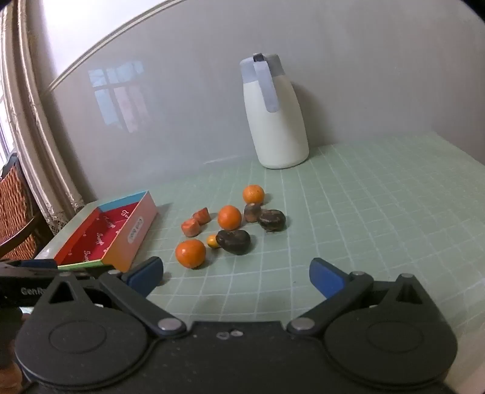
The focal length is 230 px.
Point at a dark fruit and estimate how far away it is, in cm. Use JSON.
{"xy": [236, 241], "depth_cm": 29.0}
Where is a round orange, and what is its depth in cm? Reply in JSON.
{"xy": [191, 251], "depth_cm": 28.6}
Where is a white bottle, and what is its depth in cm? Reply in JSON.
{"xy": [275, 119], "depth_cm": 44.1}
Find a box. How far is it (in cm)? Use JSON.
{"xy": [113, 242], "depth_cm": 31.9}
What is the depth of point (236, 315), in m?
0.21
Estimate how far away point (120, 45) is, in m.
0.49
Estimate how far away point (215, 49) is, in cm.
48.3
